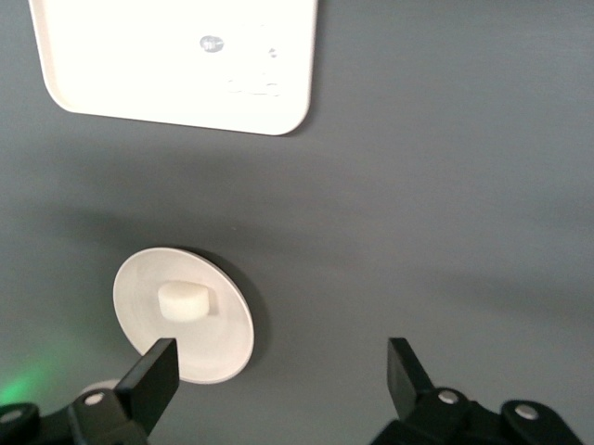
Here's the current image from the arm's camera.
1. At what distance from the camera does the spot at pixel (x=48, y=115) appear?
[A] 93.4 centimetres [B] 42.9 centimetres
B
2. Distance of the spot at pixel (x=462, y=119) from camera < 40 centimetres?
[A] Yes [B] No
A
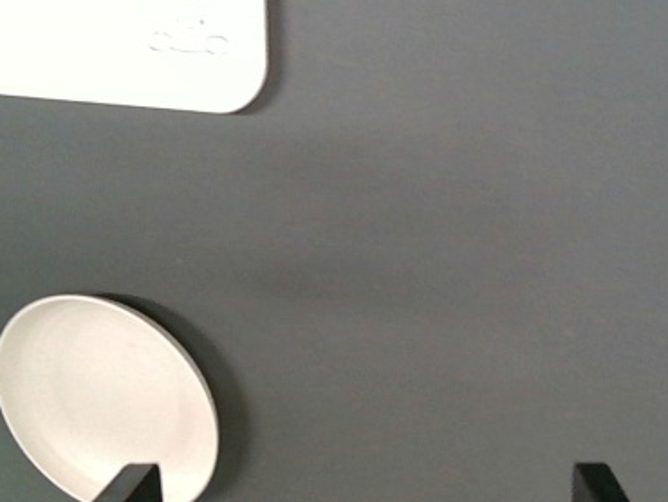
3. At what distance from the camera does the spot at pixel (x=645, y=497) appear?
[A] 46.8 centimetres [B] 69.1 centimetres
A
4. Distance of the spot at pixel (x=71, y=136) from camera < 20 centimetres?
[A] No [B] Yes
A
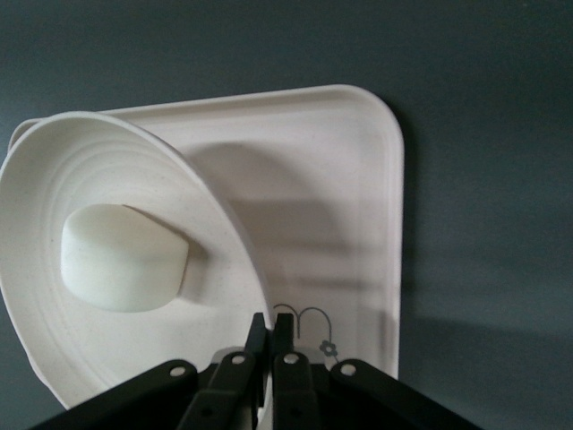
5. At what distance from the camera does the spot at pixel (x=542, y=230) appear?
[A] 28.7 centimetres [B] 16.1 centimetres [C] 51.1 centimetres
B
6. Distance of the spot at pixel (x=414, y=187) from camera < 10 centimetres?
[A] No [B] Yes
A
